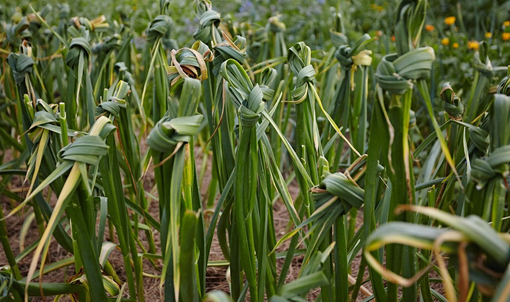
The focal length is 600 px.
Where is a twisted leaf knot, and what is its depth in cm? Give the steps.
Pixel: (247, 91)
Opposite edges: (231, 58), (259, 117)
Apparent span = √((259 − 231)² + (117 − 58)²) = 65 px
True span ≈ 12.0 cm
Depth = focal length × true span ÷ apparent span = 600 × 12.0 ÷ 65 = 110.8 cm
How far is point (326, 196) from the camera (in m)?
1.00
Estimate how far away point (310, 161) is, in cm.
125.1
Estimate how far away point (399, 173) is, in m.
0.96
